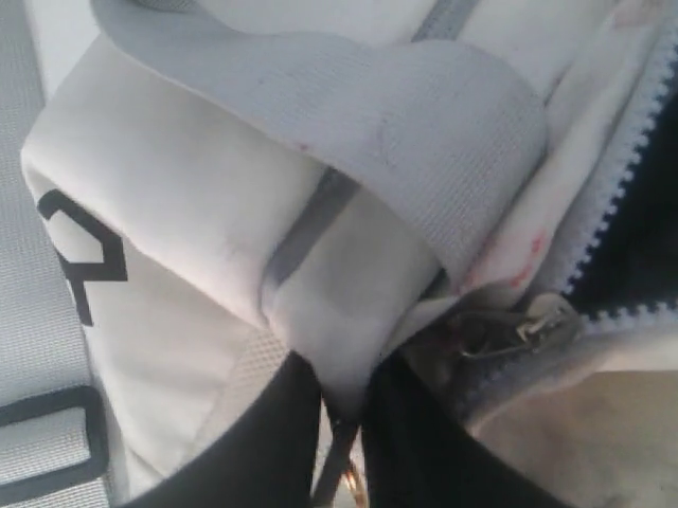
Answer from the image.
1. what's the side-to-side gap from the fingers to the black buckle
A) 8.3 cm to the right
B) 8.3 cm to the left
B
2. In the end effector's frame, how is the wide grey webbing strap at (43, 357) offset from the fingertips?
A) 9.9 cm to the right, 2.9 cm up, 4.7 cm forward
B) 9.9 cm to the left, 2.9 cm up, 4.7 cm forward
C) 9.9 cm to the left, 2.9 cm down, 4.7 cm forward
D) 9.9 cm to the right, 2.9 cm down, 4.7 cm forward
C
